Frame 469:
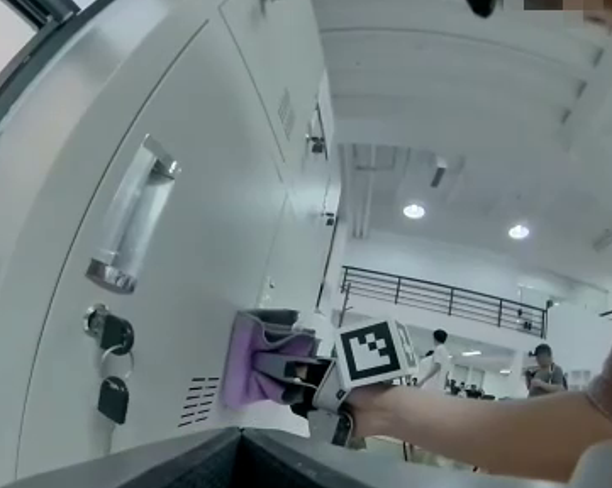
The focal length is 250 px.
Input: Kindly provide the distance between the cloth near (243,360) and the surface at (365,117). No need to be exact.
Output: The distance separating the cloth near (243,360) and the surface at (365,117) is roughly 192 centimeters.
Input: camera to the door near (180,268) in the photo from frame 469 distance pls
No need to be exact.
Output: The z-distance from the camera to the door near (180,268) in the photo from frame 469 is 20 centimeters.
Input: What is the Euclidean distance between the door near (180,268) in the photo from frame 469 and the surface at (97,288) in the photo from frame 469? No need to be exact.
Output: Measured point to point, the door near (180,268) in the photo from frame 469 and the surface at (97,288) in the photo from frame 469 are 8 centimeters apart.
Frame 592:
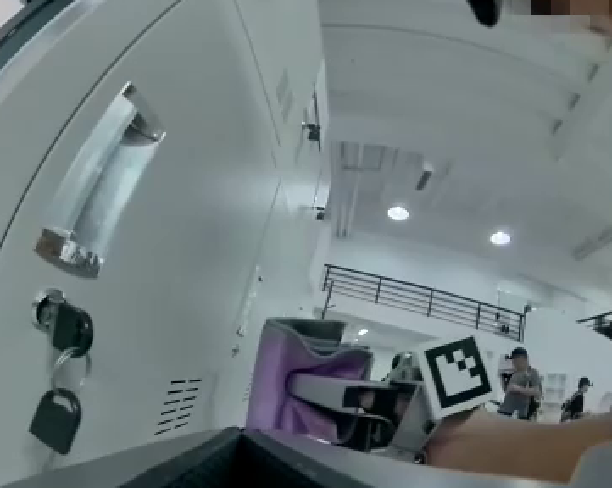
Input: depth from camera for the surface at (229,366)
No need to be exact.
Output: The camera sees the surface at (229,366) at a depth of 33 centimeters.
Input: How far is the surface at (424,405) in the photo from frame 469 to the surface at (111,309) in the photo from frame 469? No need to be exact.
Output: The distance of the surface at (424,405) in the photo from frame 469 from the surface at (111,309) in the photo from frame 469 is about 31 centimeters.
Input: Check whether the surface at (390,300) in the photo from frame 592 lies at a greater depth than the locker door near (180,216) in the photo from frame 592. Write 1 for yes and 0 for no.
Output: 1
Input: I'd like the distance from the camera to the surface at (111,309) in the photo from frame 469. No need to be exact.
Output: From where the picture was taken, the surface at (111,309) in the photo from frame 469 is about 13 centimeters away.
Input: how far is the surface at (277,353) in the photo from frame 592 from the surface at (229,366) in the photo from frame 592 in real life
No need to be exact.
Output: The distance of the surface at (229,366) in the photo from frame 592 from the surface at (277,353) in the photo from frame 592 is about 14 centimeters.
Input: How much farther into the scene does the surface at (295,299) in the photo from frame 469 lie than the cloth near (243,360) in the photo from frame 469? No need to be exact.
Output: The extra depth of the surface at (295,299) in the photo from frame 469 over the cloth near (243,360) in the photo from frame 469 is 32 centimeters.
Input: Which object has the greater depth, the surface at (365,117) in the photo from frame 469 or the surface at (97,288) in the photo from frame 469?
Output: Between the surface at (365,117) in the photo from frame 469 and the surface at (97,288) in the photo from frame 469, the object deeper in the scene is the surface at (365,117) in the photo from frame 469.
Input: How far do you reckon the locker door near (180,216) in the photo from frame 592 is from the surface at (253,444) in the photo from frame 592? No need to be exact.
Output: The actual distance between the locker door near (180,216) in the photo from frame 592 and the surface at (253,444) in the photo from frame 592 is close to 17 centimeters.
